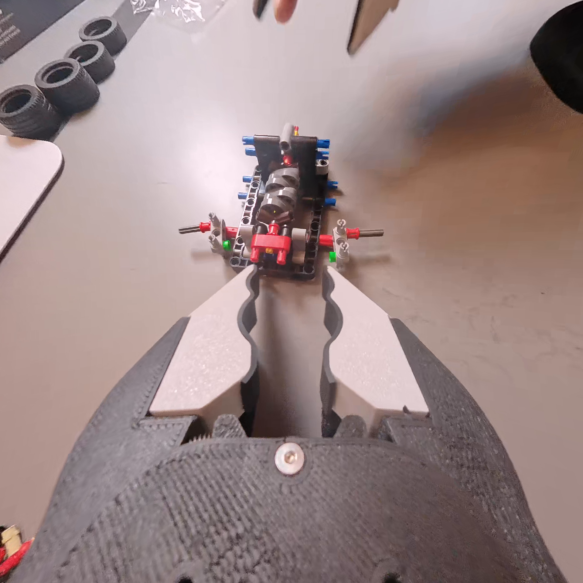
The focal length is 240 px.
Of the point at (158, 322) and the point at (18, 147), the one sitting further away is the point at (18, 147).
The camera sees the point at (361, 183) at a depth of 0.18 meters.
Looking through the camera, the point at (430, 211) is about 0.17 meters away.
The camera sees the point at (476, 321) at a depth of 0.14 meters.
